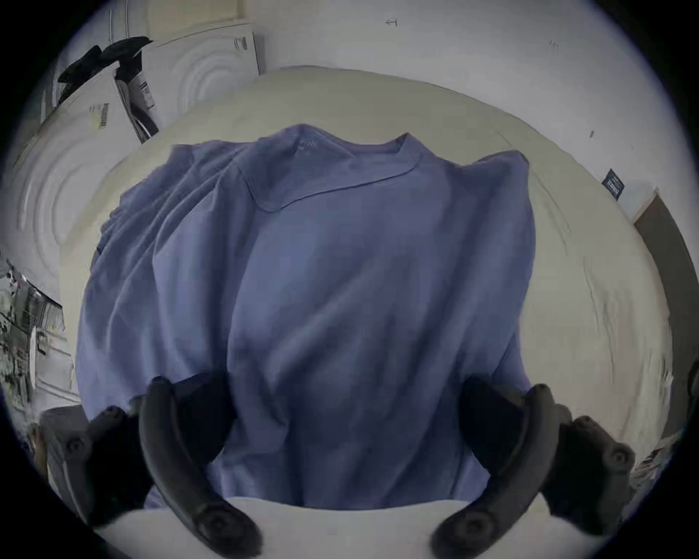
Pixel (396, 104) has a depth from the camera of 10 inches.
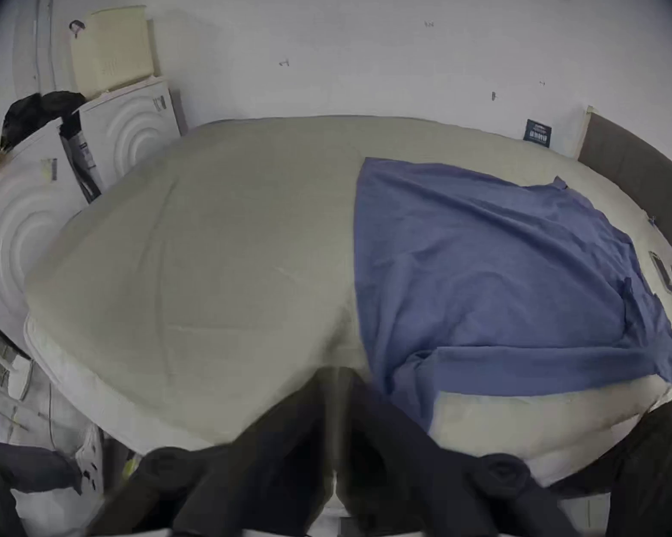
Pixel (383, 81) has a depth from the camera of 33 inches.
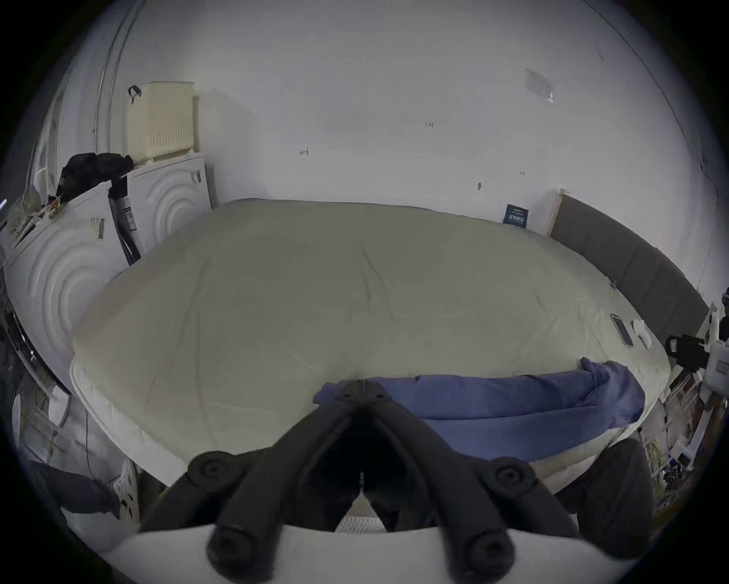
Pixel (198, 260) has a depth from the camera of 19 inches.
